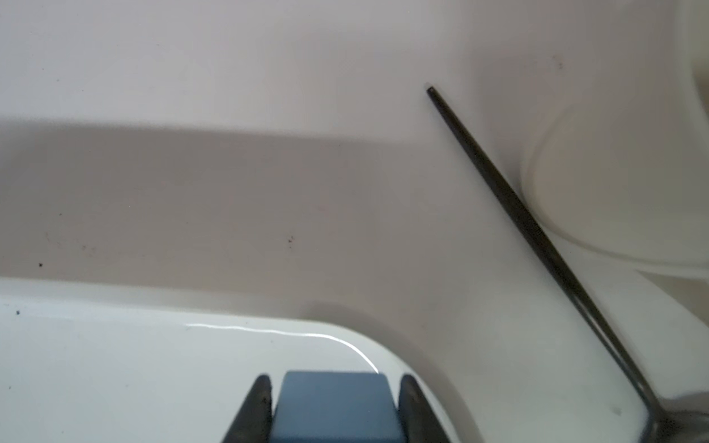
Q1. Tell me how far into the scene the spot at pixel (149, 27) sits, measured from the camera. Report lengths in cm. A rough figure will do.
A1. ~18 cm

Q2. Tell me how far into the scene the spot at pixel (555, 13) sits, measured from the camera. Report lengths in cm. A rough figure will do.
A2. ~19 cm

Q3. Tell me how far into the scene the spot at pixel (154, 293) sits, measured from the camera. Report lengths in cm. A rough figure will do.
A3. ~16 cm

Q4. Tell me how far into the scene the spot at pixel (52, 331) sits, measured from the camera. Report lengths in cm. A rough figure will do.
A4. ~16 cm

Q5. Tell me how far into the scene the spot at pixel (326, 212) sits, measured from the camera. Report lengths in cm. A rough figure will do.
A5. ~17 cm

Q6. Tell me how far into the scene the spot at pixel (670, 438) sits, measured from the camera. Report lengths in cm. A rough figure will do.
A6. ~16 cm

